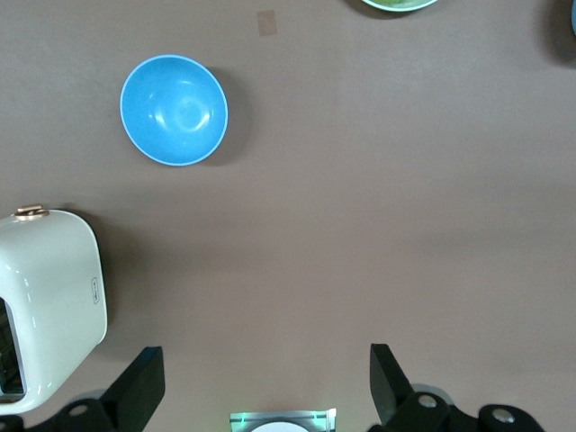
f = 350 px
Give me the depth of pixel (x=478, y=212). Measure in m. About 0.546 metres
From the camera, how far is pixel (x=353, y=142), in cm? About 51.0 centimetres
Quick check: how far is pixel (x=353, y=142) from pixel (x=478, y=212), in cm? About 23.1 centimetres
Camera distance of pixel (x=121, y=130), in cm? About 49.7 centimetres
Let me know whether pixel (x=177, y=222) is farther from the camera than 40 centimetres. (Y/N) Y
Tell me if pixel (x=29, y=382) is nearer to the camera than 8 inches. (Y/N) N
